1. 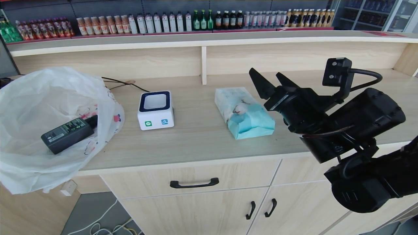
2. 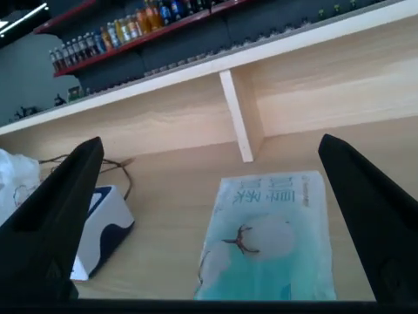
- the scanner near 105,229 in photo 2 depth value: 13.5 in
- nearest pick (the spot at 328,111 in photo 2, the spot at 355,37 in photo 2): the spot at 355,37 in photo 2
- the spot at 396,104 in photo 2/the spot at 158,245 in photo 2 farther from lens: the spot at 396,104 in photo 2
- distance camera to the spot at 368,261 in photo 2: 3.8 in
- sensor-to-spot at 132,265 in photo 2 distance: 11.9 in
